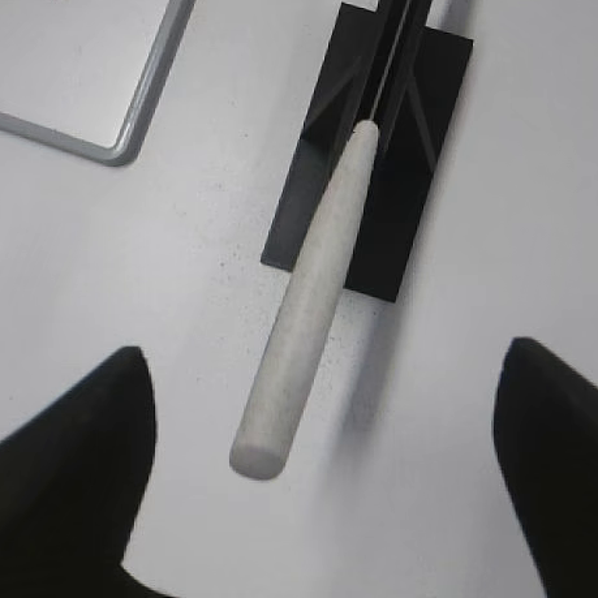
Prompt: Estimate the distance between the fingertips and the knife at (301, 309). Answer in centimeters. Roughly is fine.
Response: 9 centimeters.

